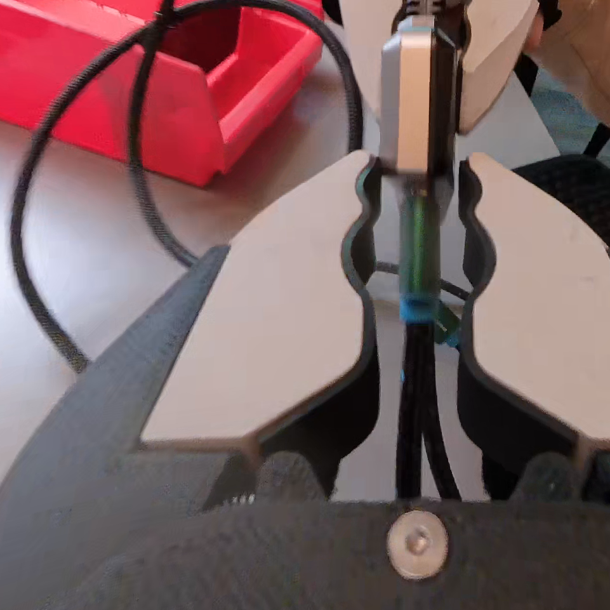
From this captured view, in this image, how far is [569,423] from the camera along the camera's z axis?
0.064m

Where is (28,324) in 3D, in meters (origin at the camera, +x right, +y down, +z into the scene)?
(-0.137, 0.004, 0.311)

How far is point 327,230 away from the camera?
0.099m

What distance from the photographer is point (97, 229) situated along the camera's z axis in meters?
0.353

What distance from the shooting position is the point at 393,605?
0.052 m

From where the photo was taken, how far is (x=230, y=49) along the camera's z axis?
48.2 cm

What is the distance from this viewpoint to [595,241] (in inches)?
3.39

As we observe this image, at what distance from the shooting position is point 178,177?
0.377m

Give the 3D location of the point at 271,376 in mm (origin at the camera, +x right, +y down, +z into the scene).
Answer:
(-4, 9, 77)

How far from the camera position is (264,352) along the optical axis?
0.080 m

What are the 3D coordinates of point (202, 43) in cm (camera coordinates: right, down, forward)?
(-8.7, -22.2, 42.6)

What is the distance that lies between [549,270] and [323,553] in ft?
0.182

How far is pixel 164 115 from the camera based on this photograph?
0.332m

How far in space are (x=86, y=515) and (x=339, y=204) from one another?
0.063 m
